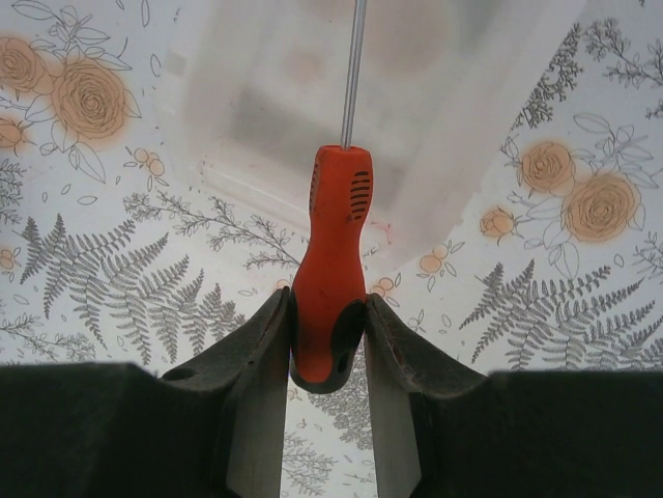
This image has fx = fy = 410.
distance from camera to the point at (x=65, y=197): 10 inches
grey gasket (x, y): no grey gasket visible
the screwdriver observed depth: 5 inches
